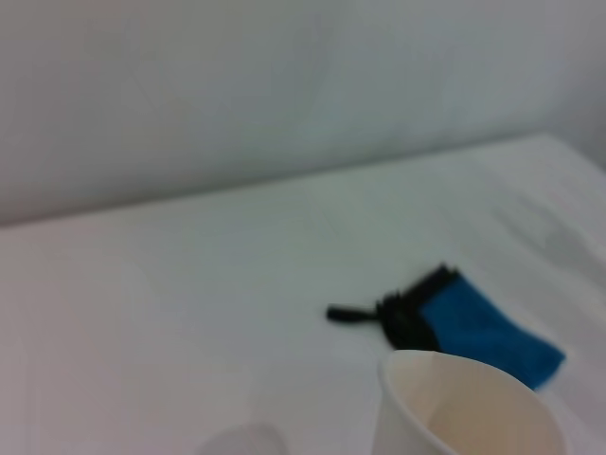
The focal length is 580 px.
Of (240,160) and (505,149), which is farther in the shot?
(505,149)

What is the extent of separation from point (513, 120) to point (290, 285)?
486 millimetres

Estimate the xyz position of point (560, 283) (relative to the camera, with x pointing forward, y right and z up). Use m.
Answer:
(0.558, 0.252, -0.052)

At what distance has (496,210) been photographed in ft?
2.064

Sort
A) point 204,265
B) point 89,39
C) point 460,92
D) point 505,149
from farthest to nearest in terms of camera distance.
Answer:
point 505,149 > point 460,92 > point 204,265 > point 89,39

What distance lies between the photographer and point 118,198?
0.446 m

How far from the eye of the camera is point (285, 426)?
335 millimetres

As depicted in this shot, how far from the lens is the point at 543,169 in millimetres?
759

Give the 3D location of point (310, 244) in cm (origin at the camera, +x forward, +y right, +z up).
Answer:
(47.5, 1.1, -1.2)

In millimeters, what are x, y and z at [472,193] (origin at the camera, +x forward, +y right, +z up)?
(641, 195, 40)

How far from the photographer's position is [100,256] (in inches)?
15.26

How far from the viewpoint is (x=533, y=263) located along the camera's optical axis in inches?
22.45

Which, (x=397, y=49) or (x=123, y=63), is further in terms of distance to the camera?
(x=397, y=49)

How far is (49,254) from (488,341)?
1.084 feet

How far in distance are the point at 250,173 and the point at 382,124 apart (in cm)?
16.3

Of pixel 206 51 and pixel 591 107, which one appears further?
pixel 591 107

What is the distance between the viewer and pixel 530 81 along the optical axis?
2.384 feet

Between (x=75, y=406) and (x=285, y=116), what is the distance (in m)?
0.289

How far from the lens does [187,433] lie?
1.022 ft

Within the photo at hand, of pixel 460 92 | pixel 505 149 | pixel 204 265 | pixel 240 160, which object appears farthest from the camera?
pixel 505 149

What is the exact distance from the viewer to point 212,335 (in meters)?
0.369

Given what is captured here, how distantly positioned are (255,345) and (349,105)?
267 mm

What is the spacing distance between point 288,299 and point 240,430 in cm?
11.6
